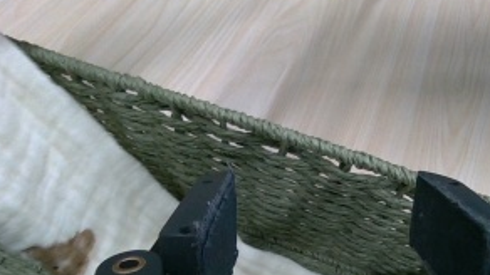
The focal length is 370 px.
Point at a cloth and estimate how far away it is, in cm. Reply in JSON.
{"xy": [4, 156], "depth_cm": 14.8}
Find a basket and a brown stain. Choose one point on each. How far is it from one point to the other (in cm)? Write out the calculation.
Basket: pixel (326, 198), depth ≈ 17.2 cm
Brown stain: pixel (62, 257), depth ≈ 17.2 cm
Gap across the image ≈ 12.8 cm
Depth gap = 17.2 - 17.2 = 0.0 cm
Straight-line distance = sqrt(gap across the image^2 + depth gap^2) = sqrt(12.8^2 + 0.0^2) = 12.8 cm
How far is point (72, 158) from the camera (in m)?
0.171
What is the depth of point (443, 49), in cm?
36.7
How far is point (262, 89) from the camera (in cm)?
32.1
